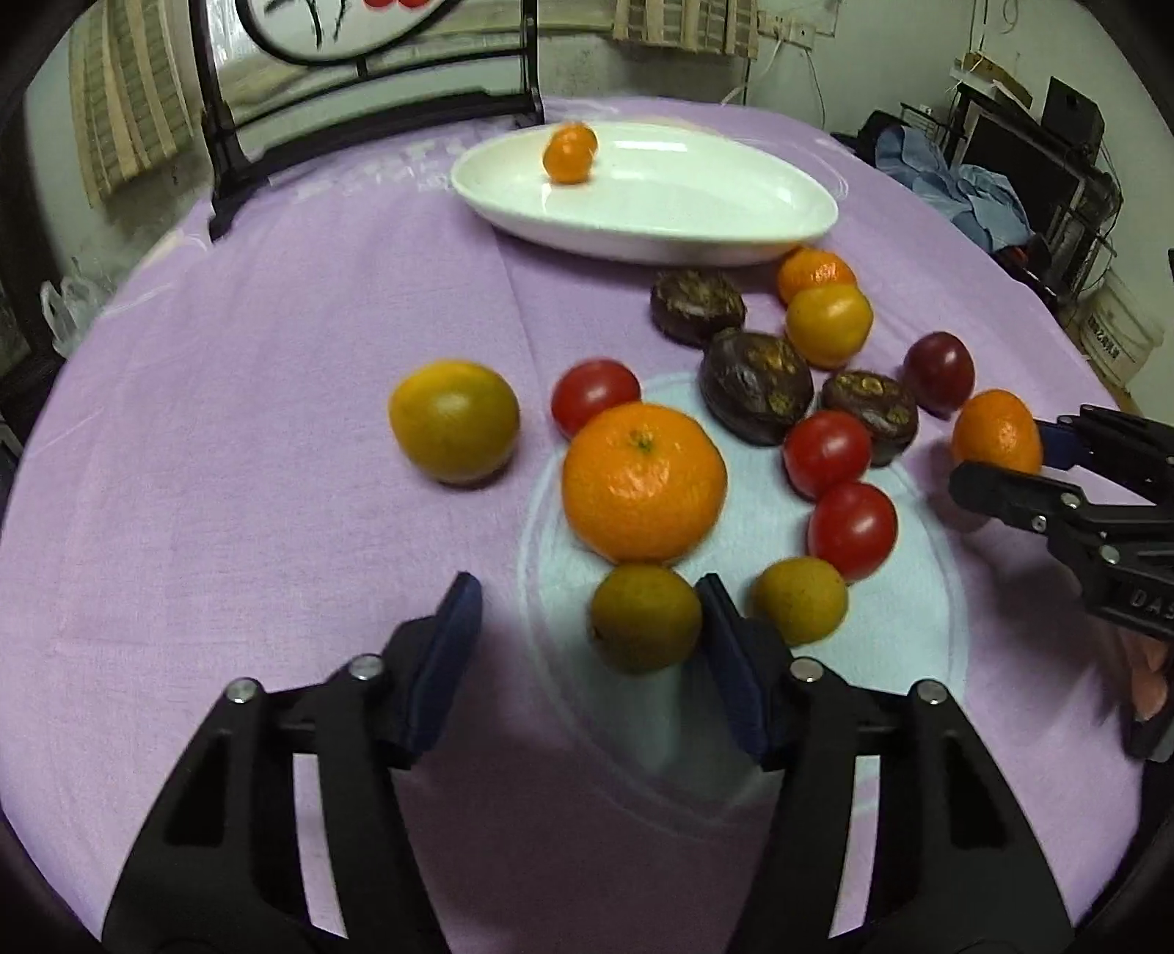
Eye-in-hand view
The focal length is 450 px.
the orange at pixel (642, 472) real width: 4 centimeters
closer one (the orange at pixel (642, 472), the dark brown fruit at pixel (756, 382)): the orange
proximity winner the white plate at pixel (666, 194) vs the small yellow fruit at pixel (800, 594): the small yellow fruit
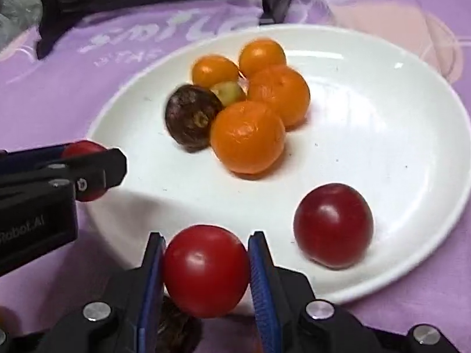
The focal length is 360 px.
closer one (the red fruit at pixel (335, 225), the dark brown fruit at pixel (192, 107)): the red fruit
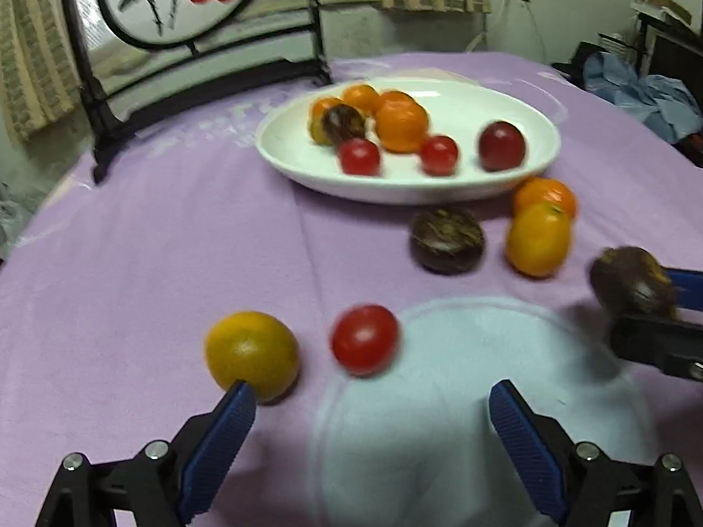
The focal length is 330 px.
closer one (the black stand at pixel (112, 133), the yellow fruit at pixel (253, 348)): the yellow fruit
